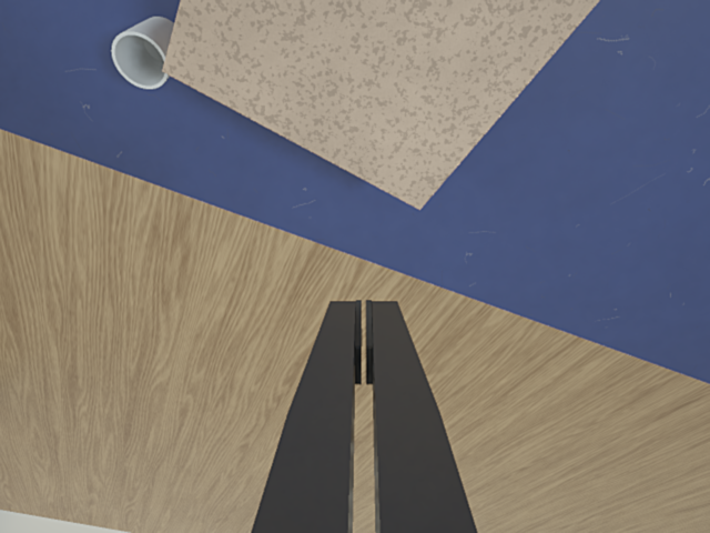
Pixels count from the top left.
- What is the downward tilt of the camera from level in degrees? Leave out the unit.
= 47
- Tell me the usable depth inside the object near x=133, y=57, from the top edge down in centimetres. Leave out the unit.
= 4
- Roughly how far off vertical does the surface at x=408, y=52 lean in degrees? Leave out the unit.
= 90
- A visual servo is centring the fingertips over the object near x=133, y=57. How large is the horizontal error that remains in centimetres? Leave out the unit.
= 15
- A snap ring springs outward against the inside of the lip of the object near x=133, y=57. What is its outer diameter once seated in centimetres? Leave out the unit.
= 3
